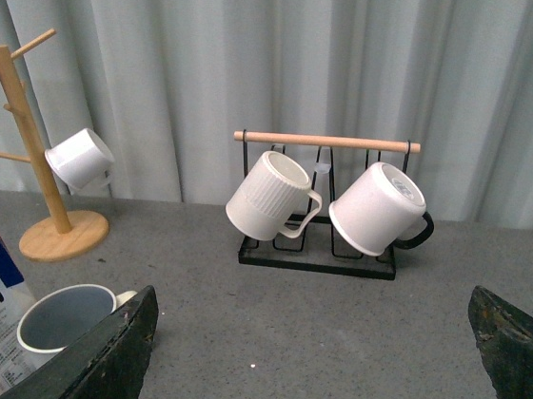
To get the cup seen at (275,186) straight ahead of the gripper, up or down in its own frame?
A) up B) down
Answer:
B
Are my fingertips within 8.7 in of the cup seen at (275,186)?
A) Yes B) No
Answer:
B
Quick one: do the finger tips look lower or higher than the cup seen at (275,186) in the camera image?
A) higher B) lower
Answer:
B
